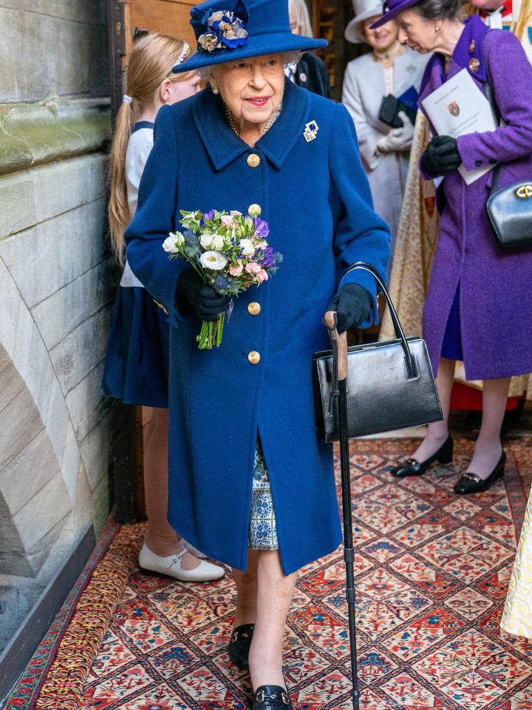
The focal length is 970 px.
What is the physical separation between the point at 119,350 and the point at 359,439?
1.68 metres

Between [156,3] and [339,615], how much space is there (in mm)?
2200

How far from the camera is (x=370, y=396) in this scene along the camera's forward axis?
2428 millimetres

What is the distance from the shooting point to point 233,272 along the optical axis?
2111mm

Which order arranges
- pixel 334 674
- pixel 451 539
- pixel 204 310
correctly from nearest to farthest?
pixel 204 310, pixel 334 674, pixel 451 539

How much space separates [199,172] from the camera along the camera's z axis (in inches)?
93.8

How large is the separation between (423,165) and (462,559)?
59.6 inches

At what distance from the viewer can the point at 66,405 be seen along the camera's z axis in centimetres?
312

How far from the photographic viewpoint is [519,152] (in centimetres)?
358

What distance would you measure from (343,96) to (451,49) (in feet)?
4.41

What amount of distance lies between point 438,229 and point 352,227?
5.81 ft

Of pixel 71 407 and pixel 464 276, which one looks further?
pixel 464 276

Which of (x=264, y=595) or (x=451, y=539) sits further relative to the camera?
(x=451, y=539)

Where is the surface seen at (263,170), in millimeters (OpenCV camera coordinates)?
(-6, -444, 2340)

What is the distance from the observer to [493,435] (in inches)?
157

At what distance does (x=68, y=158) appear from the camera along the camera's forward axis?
309cm

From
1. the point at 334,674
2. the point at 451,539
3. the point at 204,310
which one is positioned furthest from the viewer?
the point at 451,539

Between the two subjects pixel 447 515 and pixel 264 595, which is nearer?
pixel 264 595

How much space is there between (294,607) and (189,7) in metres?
2.17

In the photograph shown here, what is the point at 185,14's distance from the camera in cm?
354

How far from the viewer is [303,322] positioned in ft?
7.86

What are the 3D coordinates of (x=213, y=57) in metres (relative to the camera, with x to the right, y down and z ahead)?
(-0.12, -0.67, 2.19)

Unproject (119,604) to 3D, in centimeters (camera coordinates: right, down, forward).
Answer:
(-48, 82, 318)
